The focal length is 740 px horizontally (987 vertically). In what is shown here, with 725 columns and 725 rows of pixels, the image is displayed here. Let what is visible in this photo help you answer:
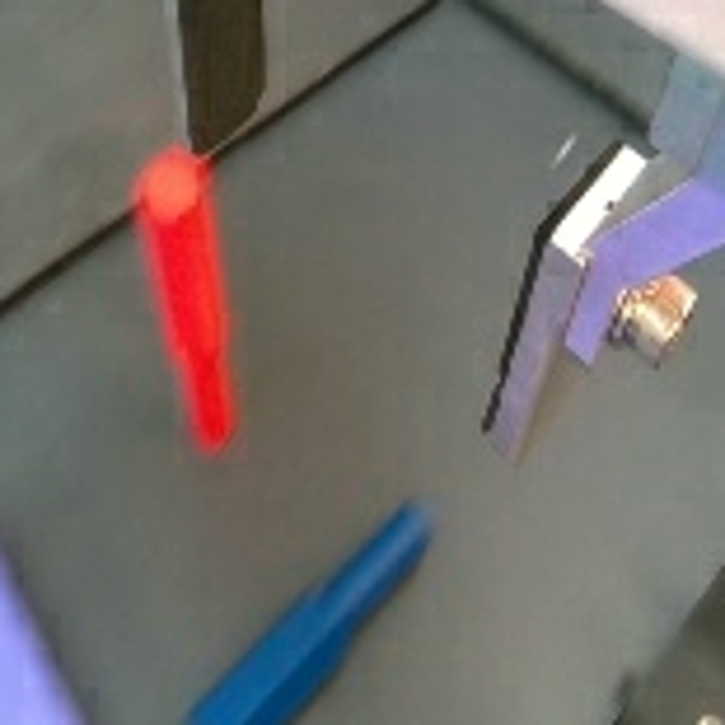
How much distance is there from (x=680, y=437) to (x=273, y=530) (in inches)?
6.71

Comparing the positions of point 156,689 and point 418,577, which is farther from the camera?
point 418,577

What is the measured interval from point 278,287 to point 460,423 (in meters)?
0.099

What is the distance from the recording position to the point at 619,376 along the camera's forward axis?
1.070 ft

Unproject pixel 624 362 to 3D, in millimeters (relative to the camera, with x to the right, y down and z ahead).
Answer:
(114, 0, 330)

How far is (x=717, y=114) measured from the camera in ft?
0.312

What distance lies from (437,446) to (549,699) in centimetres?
8.6

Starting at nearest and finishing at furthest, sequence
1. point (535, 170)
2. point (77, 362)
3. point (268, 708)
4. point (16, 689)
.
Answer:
point (16, 689) → point (268, 708) → point (77, 362) → point (535, 170)

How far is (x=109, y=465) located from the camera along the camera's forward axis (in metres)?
0.296

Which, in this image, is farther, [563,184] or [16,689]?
[563,184]

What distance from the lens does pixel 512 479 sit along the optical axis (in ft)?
0.981

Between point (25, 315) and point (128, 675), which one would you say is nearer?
point (128, 675)

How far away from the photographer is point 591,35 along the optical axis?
419 millimetres

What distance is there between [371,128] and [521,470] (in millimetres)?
175

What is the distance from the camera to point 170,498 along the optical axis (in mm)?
290

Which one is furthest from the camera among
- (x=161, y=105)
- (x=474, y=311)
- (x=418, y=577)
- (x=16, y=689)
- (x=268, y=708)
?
(x=161, y=105)

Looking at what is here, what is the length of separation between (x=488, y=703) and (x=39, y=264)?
245mm

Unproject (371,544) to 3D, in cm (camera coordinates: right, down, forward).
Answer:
(0.3, 5.0, 26.5)

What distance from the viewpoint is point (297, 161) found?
1.279 feet

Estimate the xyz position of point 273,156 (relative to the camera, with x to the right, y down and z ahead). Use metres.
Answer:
(-0.048, -0.082, 0.391)

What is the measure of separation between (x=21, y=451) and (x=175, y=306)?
10.3 centimetres

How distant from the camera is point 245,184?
380mm

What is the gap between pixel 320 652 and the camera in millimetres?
244
